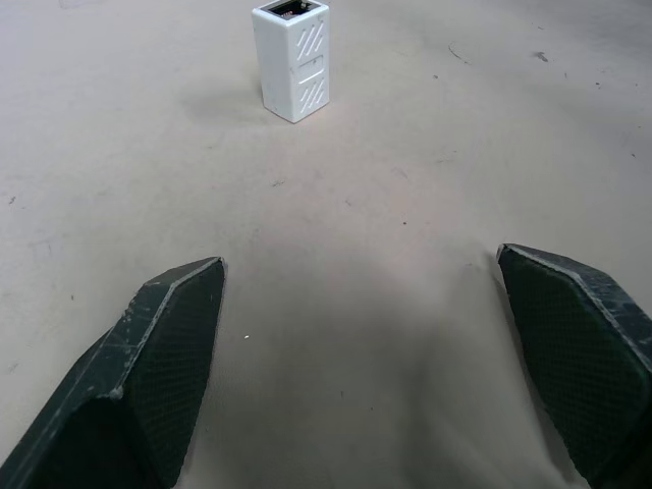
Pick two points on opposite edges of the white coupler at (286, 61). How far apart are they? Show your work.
True size ≈ 2.4 cm
Edges: (258, 61), (328, 61)
Apparent size = 328 − 258 = 70 px
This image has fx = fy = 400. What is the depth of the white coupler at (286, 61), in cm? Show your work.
Distance = focal length × true size / apparent size = 400 × 2.4 / 70 = 13.7 cm
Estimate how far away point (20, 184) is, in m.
0.129
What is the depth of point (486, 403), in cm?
8.3
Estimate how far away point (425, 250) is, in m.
0.108
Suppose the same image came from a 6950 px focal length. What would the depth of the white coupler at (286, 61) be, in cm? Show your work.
Distance = focal length × true size / apparent size = 6950 × 2.4 / 70 = 238.3 cm
